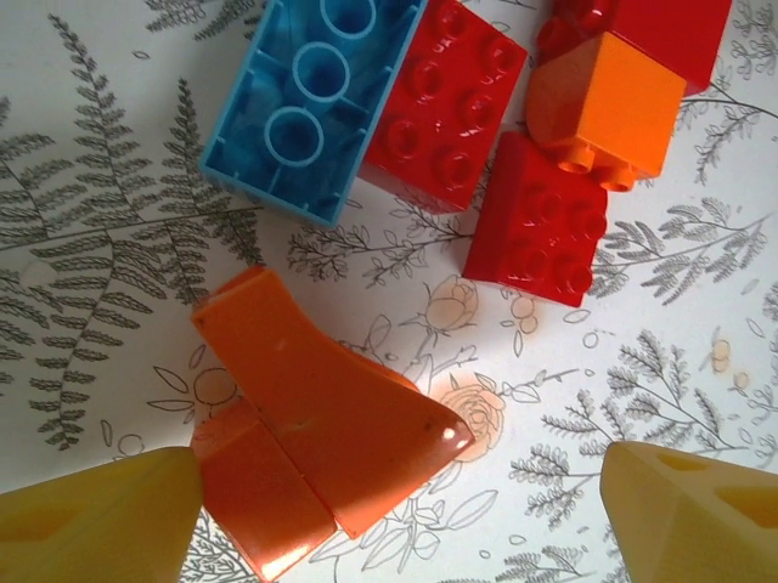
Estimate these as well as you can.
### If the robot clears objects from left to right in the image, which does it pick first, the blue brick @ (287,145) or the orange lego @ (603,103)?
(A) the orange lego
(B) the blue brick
B

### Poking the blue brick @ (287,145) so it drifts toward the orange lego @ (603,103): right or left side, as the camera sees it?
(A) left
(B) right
A

